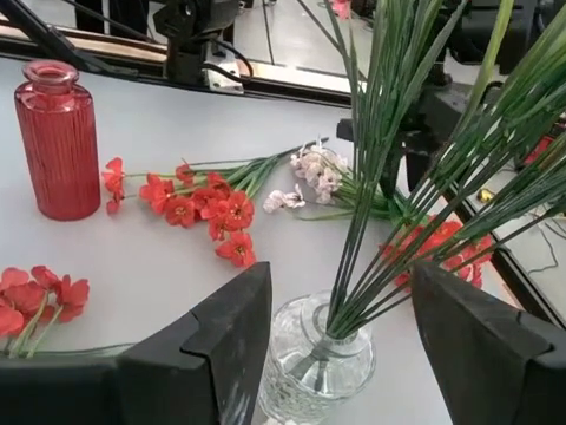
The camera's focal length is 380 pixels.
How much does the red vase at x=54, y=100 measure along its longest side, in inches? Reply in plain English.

Judging from the image, the red vase at x=54, y=100 is about 5.3 inches long.

